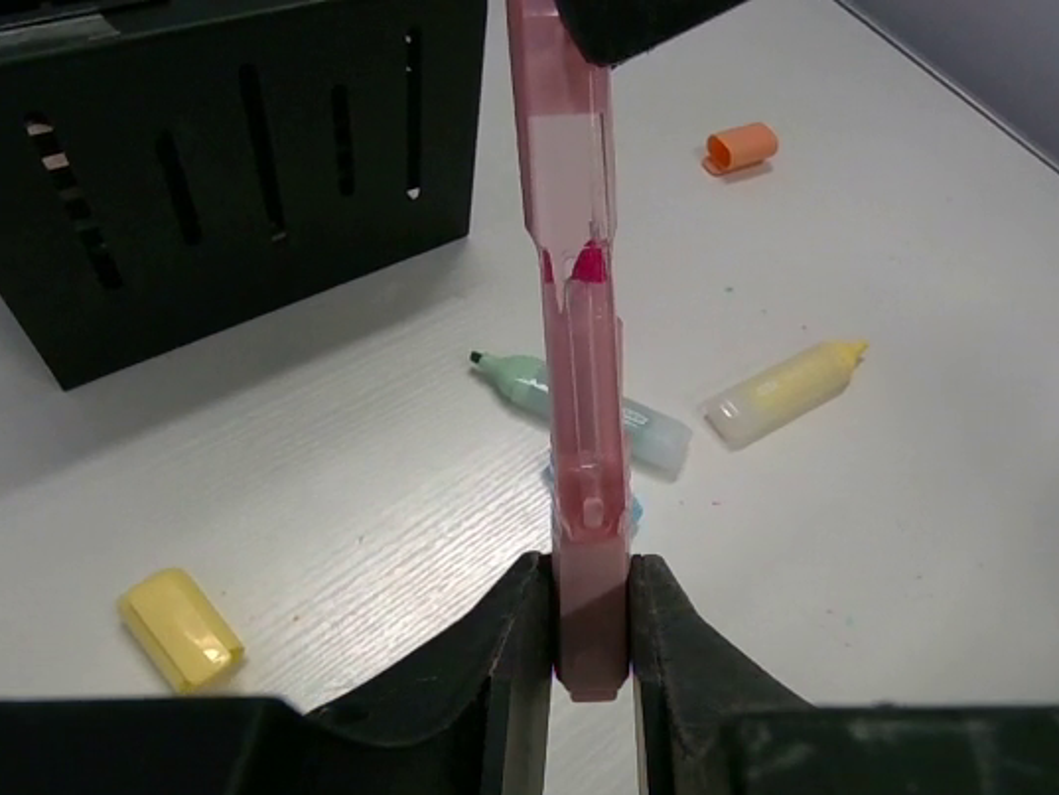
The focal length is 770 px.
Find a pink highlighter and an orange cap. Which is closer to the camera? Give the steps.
Pink highlighter: at (559, 87), depth ≈ 10.4 cm
Orange cap: at (732, 148), depth ≈ 44.1 cm
Depths: 10.4 < 44.1
Closer: pink highlighter
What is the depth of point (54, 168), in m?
0.23
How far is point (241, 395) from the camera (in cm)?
31.2
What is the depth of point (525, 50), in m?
0.10
